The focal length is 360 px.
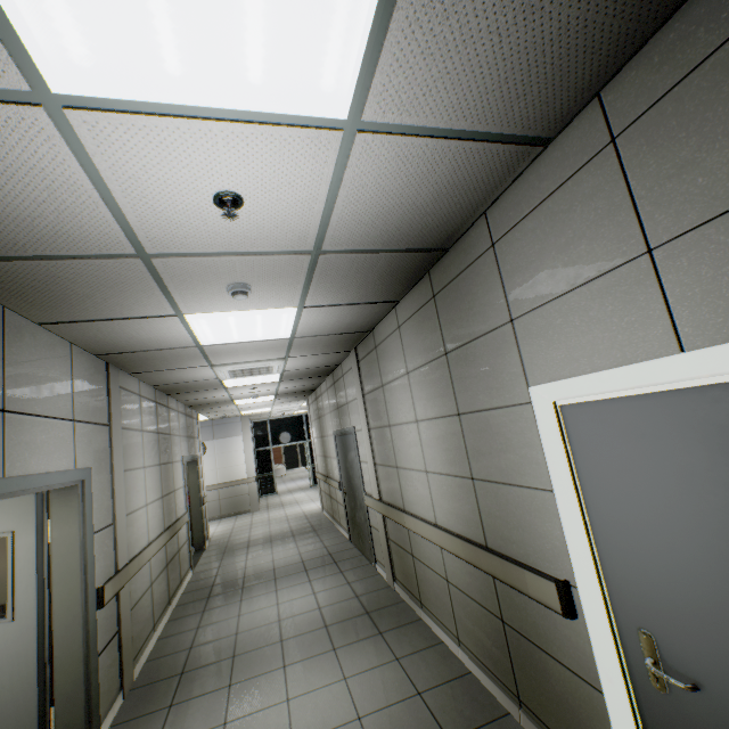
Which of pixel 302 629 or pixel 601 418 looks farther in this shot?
pixel 302 629

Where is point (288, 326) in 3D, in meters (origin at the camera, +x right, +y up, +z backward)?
(-0.79, 0.40, -3.81)

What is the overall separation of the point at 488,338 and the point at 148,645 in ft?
16.8

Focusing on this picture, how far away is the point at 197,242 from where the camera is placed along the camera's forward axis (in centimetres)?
204

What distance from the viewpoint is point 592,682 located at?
1.87 m

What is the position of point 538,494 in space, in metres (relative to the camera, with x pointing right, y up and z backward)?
(1.00, -0.75, -2.10)

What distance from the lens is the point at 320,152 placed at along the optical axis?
5.08ft

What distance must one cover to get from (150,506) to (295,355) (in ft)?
9.25

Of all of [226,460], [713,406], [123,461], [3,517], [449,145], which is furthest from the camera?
[226,460]

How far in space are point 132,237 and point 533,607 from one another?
3.16 metres

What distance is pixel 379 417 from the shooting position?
4676mm

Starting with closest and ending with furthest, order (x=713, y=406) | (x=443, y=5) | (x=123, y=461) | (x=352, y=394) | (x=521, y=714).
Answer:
1. (x=443, y=5)
2. (x=713, y=406)
3. (x=521, y=714)
4. (x=123, y=461)
5. (x=352, y=394)

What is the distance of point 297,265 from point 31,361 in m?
2.08

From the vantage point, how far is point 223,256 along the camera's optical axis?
7.37 feet

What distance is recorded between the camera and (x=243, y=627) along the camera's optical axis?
4.48 m

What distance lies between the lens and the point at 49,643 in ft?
9.41

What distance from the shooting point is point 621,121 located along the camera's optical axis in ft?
4.70

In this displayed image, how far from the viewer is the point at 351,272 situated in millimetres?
2779

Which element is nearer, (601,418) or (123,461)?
(601,418)

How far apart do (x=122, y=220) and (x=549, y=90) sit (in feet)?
6.50

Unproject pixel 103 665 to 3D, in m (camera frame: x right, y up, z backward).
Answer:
(-2.28, -2.63, -3.18)

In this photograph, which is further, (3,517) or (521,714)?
(3,517)

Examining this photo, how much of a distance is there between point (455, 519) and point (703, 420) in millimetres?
2166
